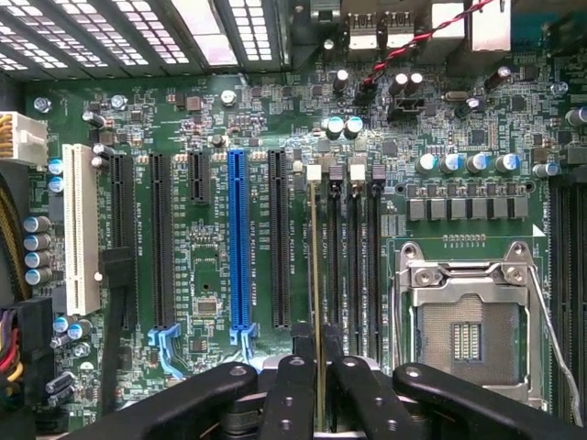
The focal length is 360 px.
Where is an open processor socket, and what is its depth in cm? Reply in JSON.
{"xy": [468, 339], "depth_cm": 18.5}
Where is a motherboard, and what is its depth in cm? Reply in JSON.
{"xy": [203, 118], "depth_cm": 19.1}
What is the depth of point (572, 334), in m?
0.185
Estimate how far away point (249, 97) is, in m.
0.190
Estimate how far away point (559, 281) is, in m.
0.183
